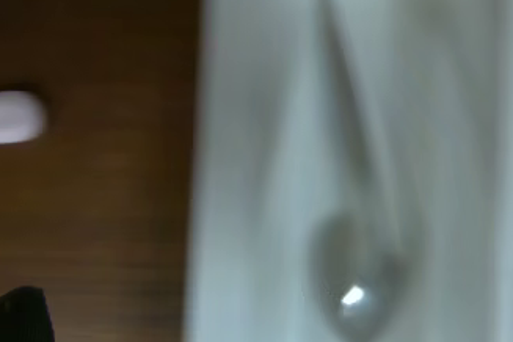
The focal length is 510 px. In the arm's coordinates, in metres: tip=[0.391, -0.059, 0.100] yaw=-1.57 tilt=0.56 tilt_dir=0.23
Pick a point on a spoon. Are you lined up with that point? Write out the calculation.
Spoon: pixel (358, 264)
Where the gripper would land: (331, 240)
Offset right in the picture ≈ 0.011 m
Offset up in the picture ≈ -0.009 m
Picture right, in the arm's axes = (cos(yaw), sin(yaw)) = (cos(-1.57), sin(-1.57)) = (0.001, -1.000)
Picture up, in the arm's axes = (-sin(yaw), cos(yaw)) = (1.000, 0.001)
Move = offset right · picture right + offset up · picture up = 0.011 · (0.001, -1.000) + (-0.009) · (1.000, 0.001) = (-0.009, -0.011) m
Goal = tip + move = (0.391, -0.059) + (-0.009, -0.011) = (0.382, -0.070) m
Distance to move = √((-0.009)² + (-0.011)²) = 0.014 m
Lined up (within 0.02 m)? 0.014 < 0.02, so yes
